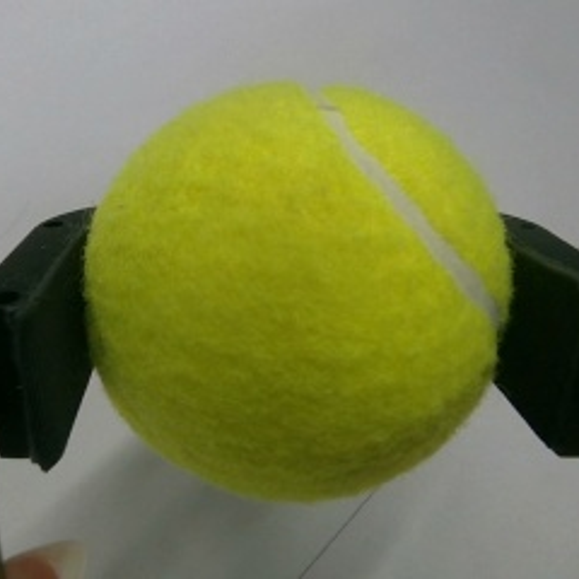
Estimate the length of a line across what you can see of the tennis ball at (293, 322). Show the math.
Actual span ≈ 4.9 cm
Edge pixels: (280, 497), (312, 93)
Span in pixels = √((312 - 280)² + (497 - 93)²) = 405 px
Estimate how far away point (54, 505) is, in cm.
13.2
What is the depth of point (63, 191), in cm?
18.3
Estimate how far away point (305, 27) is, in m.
0.253
